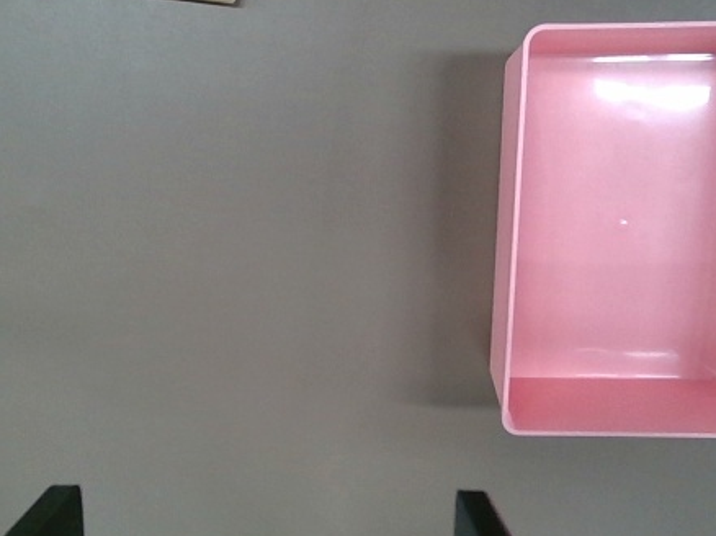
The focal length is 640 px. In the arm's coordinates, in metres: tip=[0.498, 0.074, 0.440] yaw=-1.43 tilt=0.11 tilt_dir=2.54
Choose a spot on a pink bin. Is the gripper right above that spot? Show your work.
Pink bin: pixel (510, 237)
Spot straight below the gripper: (336, 241)
Error right in the image ≈ 0.140 m
Error up in the image ≈ 0.018 m
Image right, in the arm's axes = (cos(yaw), sin(yaw)) = (cos(-1.43), sin(-1.43)) = (0.140, -0.990)
Image up, in the arm's axes = (-sin(yaw), cos(yaw)) = (0.990, 0.140)
Move = error right × image right + error up × image up = 0.140 × (0.140, -0.990) + 0.018 × (0.990, 0.140) = (0.037, -0.136) m
New position = tip + move = (0.498, 0.074) + (0.037, -0.136) = (0.535, -0.062) m
Distance to move = √(0.037² + (-0.136)²) = 0.141 m
Lined up (within 0.02 m)? 0.141 ≥ 0.02, so no
